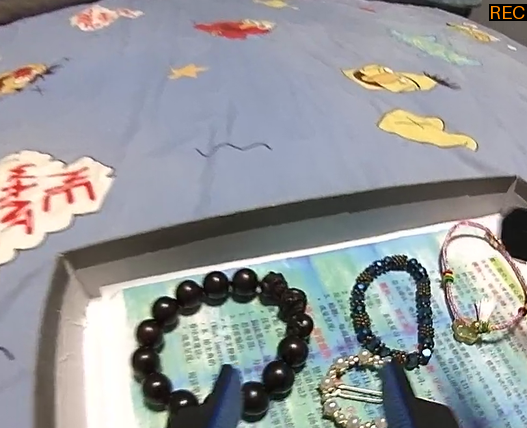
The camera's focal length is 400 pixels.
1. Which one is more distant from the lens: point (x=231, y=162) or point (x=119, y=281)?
point (x=231, y=162)
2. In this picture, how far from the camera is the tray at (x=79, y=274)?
19.4 centimeters
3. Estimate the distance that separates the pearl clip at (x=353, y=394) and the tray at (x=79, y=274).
14.9 centimeters
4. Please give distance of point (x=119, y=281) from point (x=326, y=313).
11.1 centimeters
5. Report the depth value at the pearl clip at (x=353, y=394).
16.0 centimeters
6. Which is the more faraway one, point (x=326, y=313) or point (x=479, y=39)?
point (x=479, y=39)
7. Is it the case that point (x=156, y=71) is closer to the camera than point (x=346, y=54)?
yes
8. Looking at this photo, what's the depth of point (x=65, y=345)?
16.4 centimeters
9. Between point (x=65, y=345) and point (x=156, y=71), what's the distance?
36.7 centimeters
